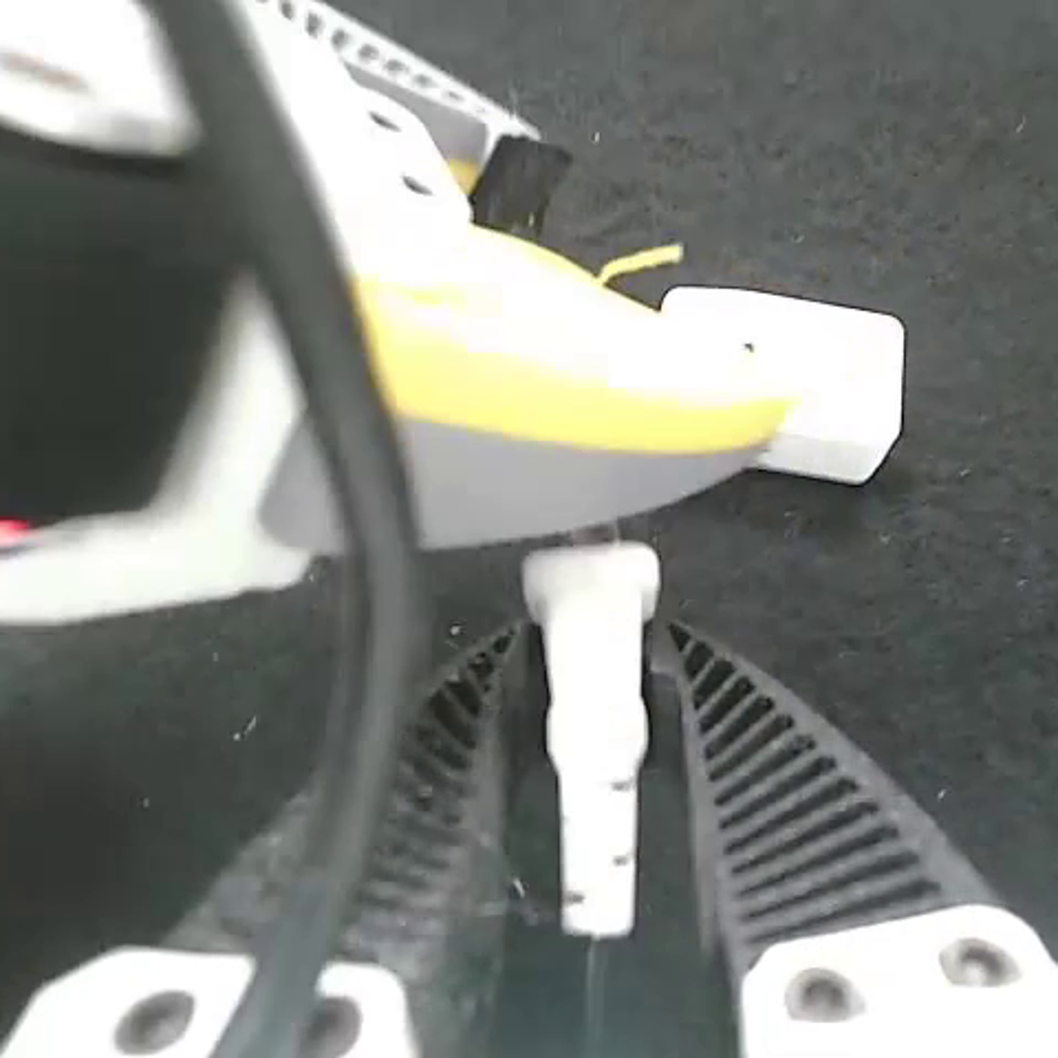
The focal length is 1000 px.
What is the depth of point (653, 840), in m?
0.175
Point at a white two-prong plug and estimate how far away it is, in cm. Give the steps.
Pixel: (591, 750)
Opposite edges: (591, 545), (591, 935)
Size in pixels = 935 - 545 = 390 px
Physical size ≈ 4.5 cm
Distance from the camera = focal length × physical size / size in pixels = 1000 × 4.5 / 390 = 11.5 cm
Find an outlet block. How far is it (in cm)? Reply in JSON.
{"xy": [823, 389], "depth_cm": 19.3}
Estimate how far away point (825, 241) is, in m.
0.236
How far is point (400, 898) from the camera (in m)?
0.084
